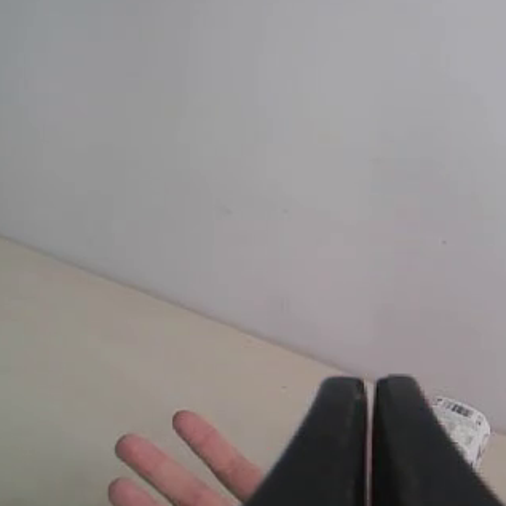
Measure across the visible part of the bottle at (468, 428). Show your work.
True span: about 5.3 cm
Edge pixels: (446, 397), (484, 450)
Apparent span = sqrt((484 - 446)^2 + (450 - 397)^2) = 65 px
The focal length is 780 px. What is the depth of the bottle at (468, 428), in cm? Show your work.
Depth = focal length * true span / apparent span = 780 * 5.3 / 65 = 63.6 cm
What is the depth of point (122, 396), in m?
0.684
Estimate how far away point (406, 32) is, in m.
0.685
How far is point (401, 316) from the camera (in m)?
0.759
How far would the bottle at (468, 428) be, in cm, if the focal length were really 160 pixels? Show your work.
Depth = focal length * true span / apparent span = 160 * 5.3 / 65 = 13.0 cm
